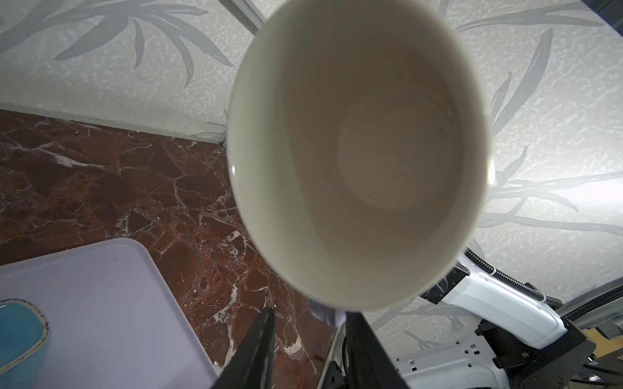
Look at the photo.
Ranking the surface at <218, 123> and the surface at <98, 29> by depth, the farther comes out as the surface at <218, 123>.
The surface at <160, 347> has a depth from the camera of 320 mm.
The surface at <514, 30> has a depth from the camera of 547 mm.
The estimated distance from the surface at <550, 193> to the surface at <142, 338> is 899 mm.
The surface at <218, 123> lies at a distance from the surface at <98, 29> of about 399 mm.
